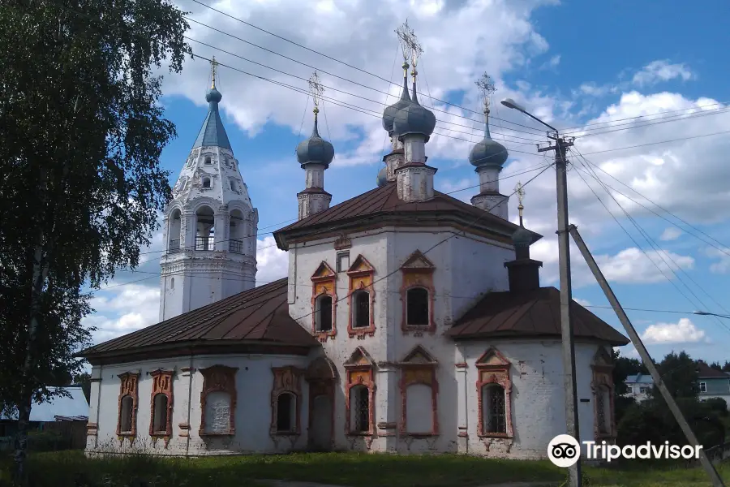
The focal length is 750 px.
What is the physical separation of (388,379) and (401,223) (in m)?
4.75

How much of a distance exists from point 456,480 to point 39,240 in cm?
1024

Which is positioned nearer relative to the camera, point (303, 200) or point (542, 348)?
point (542, 348)

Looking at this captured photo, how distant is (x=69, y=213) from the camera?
1561 cm

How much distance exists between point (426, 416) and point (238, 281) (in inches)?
653

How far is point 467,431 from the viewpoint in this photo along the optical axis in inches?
846

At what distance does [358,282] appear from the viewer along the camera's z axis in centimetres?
2355

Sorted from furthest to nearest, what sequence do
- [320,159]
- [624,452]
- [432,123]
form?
[320,159] → [432,123] → [624,452]

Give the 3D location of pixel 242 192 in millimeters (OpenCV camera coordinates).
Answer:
(-6034, -2506, 36906)

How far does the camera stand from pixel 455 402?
2189 cm

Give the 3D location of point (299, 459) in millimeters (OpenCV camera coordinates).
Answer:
(-1810, 5994, 20703)

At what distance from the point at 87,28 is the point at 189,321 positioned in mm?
12684

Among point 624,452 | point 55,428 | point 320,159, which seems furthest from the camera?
point 55,428

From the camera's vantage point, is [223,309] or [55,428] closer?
[223,309]

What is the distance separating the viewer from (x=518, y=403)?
2072 cm

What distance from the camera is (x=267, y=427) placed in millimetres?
22422

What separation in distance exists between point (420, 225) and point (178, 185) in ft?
57.3

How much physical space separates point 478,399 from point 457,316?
2665mm

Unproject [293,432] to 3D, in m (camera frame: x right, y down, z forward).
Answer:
(-2.21, 5.82, 23.03)

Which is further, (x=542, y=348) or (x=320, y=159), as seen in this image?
(x=320, y=159)

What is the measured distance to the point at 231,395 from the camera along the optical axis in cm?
2219

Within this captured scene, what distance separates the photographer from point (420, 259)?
22.9 meters

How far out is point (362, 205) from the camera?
2502cm
